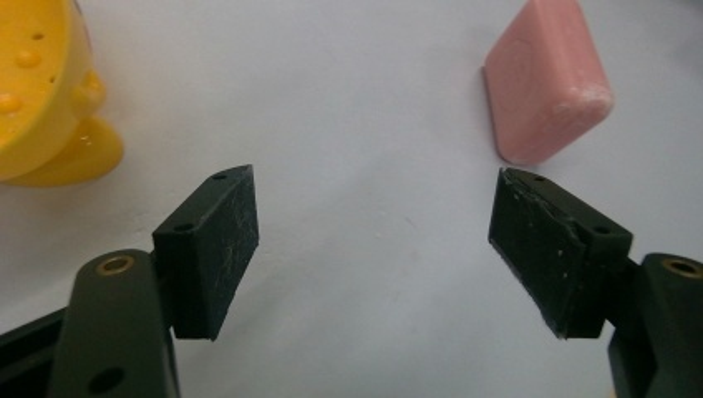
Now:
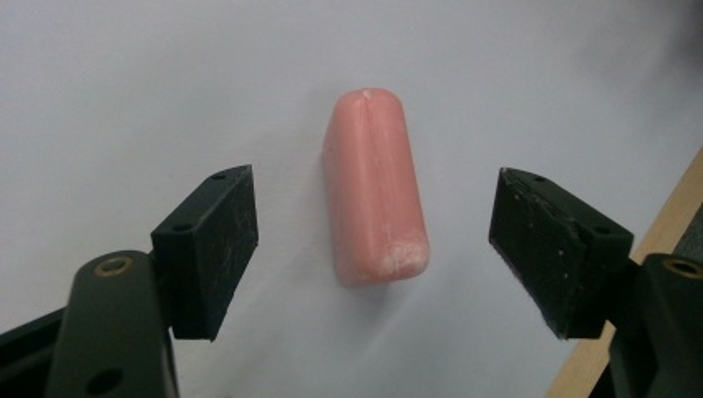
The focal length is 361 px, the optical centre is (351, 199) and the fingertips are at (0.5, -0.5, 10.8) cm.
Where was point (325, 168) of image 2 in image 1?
[488, 74]
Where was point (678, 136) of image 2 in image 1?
out of view
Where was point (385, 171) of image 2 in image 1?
[576, 39]
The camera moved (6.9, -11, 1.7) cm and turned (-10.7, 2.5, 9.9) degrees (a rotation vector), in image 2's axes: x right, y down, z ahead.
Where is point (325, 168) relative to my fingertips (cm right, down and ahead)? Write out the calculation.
Match in image 1: (488, 74)
Lens distortion: small
Without the rotation = (488, 74) rotated by (10.7, -2.5, -9.9) degrees = (451, -28)
Shift in y = -28 - 168 = -196 px
Pixels from centre = -28 - 199 = -227 px
Depth = (focal length * move down - pixels from centre * move ahead) / shift = (361 * (-11) - (-227) * 1.7) / (-196) = (-3971 - (-385.9)) / (-196) = -3585.1 / (-196) = 18.3 cm
Right of the camera = (x - centre x) * depth / focal length = (325 - 351) * 18.3 / 361 = -1.3 cm
Down from the camera = (y - centre y) * depth / focal length = (168 - 199) * 18.3 / 361 = -1.6 cm
From the fingertips = (right, down, depth) - fingertips = (-1.3, -1.6, 18.3) - (0.5, -0.5, 10.8) = (-1.8, -1.1, 7.5) cm
Is that point where the fingertips would close? no
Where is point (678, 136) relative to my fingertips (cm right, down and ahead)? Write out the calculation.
Match in image 1: out of view, so can't triangulate
Depth ≈ 24.2 cm
Right of the camera ≈ 22.2 cm
Down from the camera ≈ -4.2 cm
From the fingertips = (right, down, depth) - fingertips = (22.2, -4.2, 24.2) - (0.5, -0.5, 10.8) = (21.7, -3.7, 13.4) cm
Is that point where the fingertips would close? no
